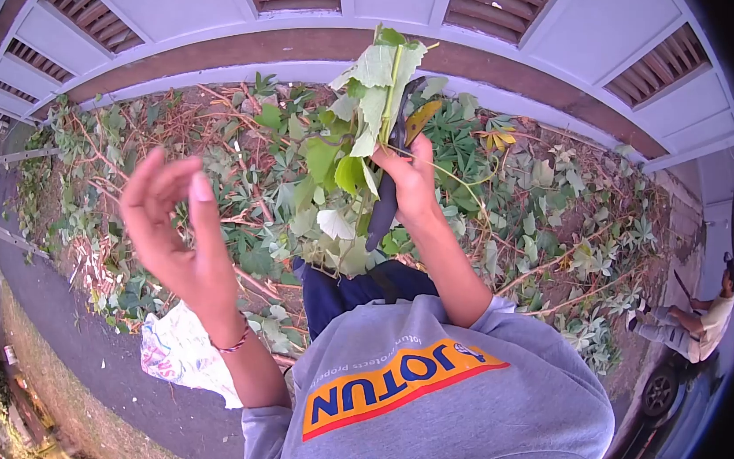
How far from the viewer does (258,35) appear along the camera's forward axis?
0.959 metres

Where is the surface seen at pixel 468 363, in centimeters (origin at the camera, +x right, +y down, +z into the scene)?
(10.5, 13.3, 23.5)

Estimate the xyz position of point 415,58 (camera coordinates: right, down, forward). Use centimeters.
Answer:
(4.7, -15.1, 20.4)

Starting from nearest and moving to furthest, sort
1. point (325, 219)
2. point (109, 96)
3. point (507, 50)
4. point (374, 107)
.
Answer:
1. point (374, 107)
2. point (325, 219)
3. point (507, 50)
4. point (109, 96)

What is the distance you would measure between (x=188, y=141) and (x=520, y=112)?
2067 millimetres

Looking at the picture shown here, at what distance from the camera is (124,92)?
1203 millimetres

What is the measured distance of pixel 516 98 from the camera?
1248 millimetres

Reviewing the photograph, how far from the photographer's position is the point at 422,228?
0.295 m

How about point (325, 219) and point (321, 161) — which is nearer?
point (321, 161)

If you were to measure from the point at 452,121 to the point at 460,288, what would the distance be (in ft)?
4.188

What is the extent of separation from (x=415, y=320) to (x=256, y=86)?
1.537 m

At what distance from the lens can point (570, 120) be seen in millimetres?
1230

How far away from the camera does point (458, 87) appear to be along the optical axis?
1.265 m

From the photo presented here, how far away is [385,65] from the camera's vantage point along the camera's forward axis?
197mm

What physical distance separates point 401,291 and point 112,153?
2.156 metres

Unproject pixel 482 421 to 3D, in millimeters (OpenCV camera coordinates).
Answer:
(99, 155, 165)

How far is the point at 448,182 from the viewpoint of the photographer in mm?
1311

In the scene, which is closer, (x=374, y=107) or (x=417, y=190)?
(x=374, y=107)

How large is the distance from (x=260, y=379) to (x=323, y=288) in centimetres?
37.0

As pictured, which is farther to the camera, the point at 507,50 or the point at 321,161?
the point at 507,50

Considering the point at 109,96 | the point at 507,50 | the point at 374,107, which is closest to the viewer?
the point at 374,107

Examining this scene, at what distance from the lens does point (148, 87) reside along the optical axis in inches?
47.44

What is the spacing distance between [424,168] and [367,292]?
32.3cm
